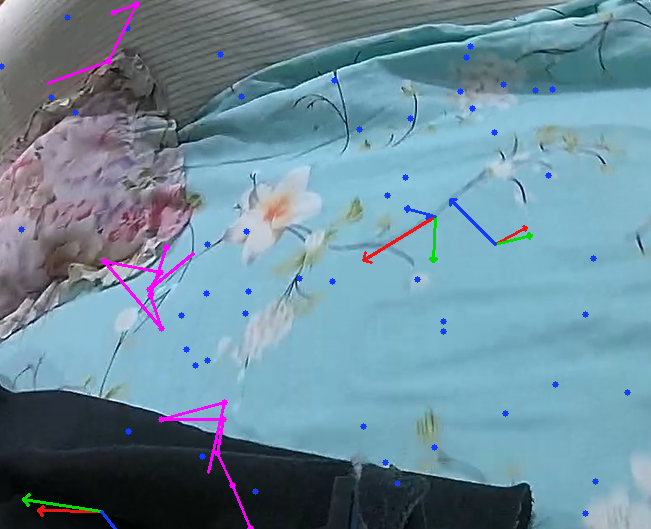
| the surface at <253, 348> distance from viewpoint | 0.31 meters. |
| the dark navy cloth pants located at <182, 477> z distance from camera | 0.15 meters. |
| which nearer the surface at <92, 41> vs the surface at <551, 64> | The surface at <551, 64>. |
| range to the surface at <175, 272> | 0.47 meters. |
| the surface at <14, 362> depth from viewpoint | 0.51 meters. |
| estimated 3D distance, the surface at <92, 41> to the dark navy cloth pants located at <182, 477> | 0.59 meters. |
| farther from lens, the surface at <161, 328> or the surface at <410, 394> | The surface at <161, 328>. |
